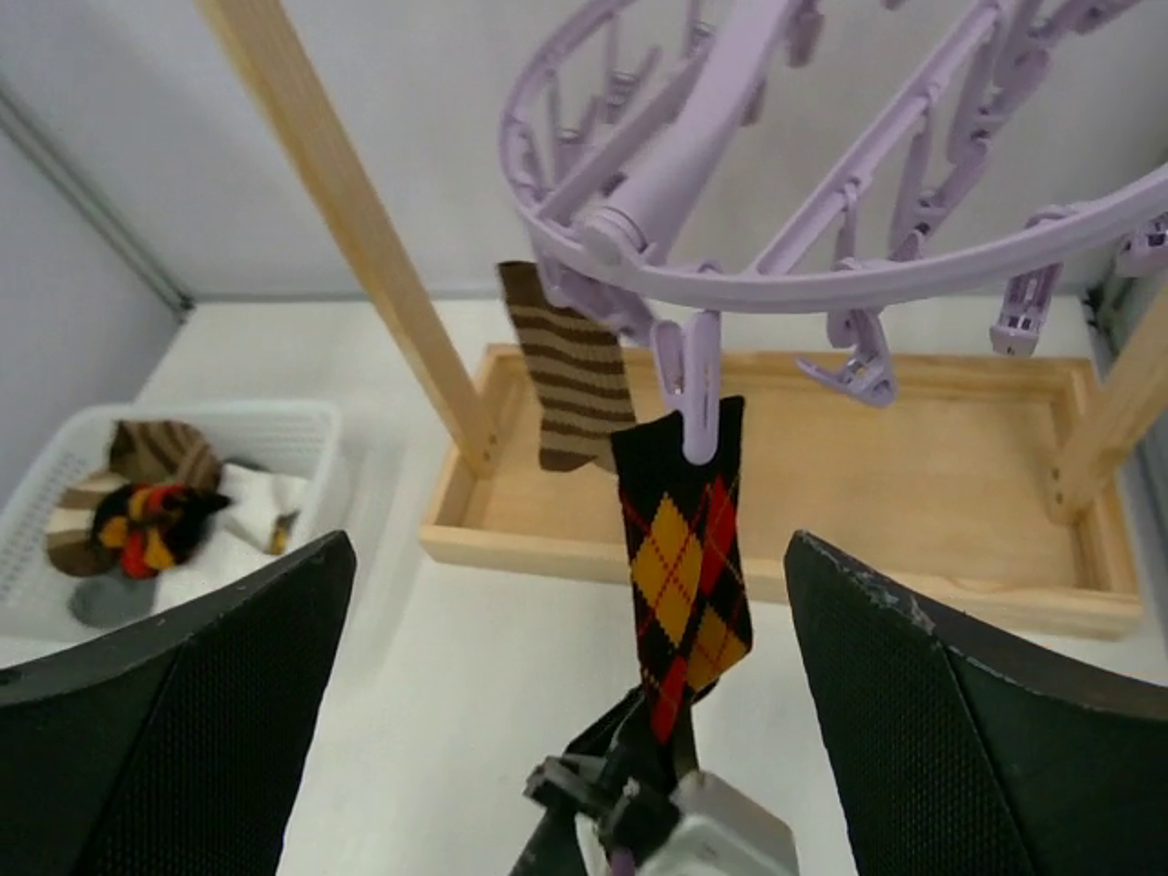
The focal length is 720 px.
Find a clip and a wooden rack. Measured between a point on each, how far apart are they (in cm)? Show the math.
Clip: pixel (687, 354), depth ~ 27.0 cm
Wooden rack: pixel (1019, 546), depth ~ 58.1 cm
Offset across the image ~ 33.9 cm
Depth offset = 58.1 - 27.0 = 31.1 cm
Straight-line distance = sqrt(offset across the image**2 + depth offset**2) = sqrt(33.9**2 + 31.1**2) = 46.0 cm
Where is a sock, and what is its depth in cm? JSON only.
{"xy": [573, 356], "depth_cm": 42.7}
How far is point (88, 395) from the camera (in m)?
0.936
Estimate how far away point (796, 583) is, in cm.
14.2
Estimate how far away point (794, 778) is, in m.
0.523
